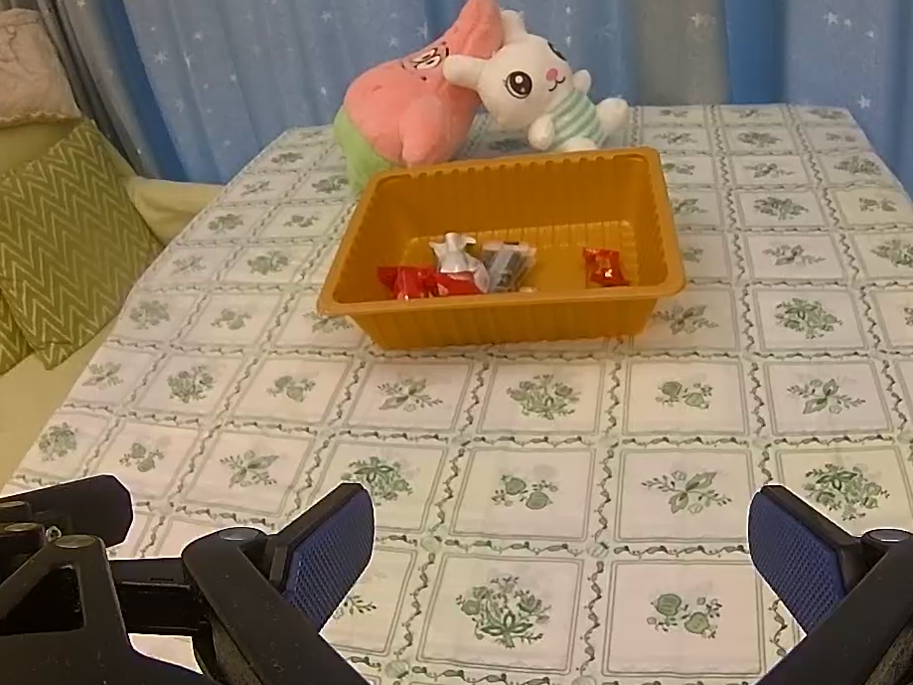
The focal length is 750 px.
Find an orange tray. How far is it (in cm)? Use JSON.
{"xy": [560, 203], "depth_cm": 68.3}
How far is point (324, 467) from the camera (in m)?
0.48
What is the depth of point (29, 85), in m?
1.18
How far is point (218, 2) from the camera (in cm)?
119.2
